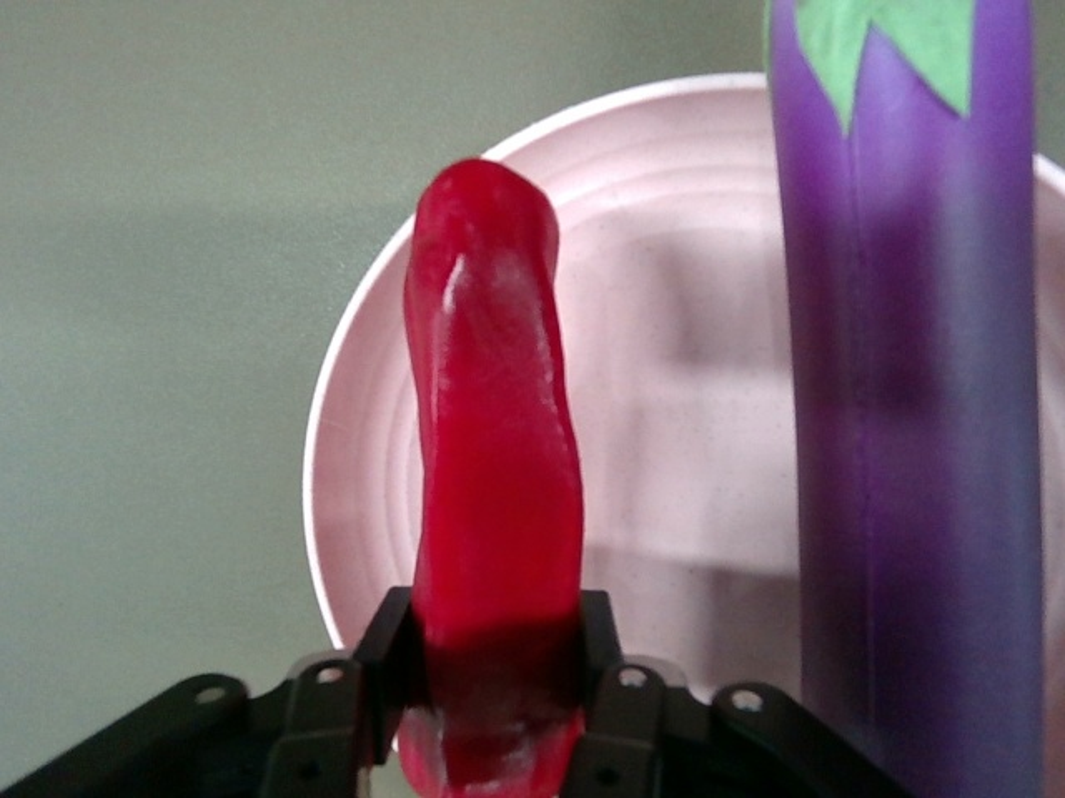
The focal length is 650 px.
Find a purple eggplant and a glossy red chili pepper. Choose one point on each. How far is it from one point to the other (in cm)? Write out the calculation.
Purple eggplant: at (907, 203), depth: about 9.3 cm
Glossy red chili pepper: at (496, 577), depth: about 12.5 cm
Offset across the image: about 8.8 cm
Depth offset = 12.5 - 9.3 = 3.2 cm
Total distance = sqrt(offset across the image^2 + depth offset^2) = sqrt(8.8^2 + 3.2^2) = 9.4 cm
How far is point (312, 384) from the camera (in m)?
0.19
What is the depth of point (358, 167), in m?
0.18
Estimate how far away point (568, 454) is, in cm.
12.4
